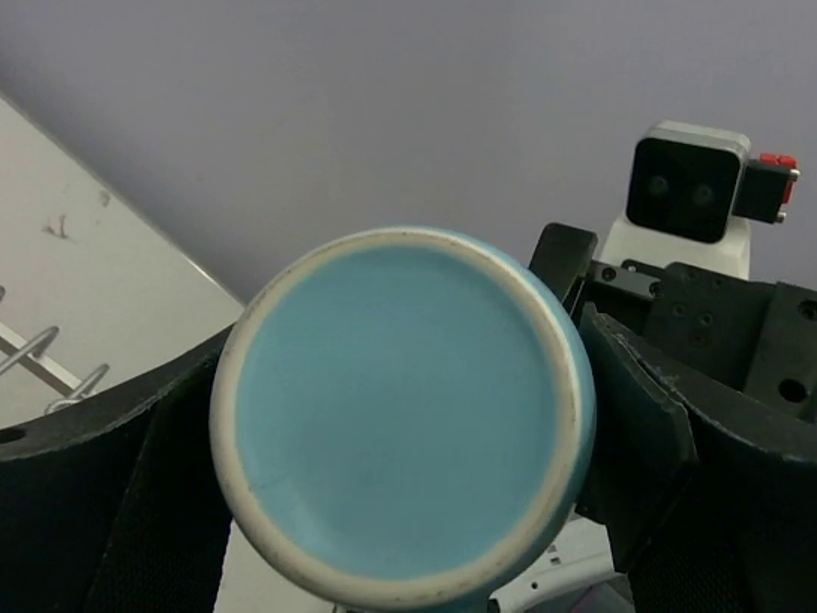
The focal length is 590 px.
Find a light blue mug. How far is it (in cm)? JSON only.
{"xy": [404, 396], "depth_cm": 10.3}
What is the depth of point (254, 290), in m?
0.766
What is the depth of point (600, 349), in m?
0.123
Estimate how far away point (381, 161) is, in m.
0.674
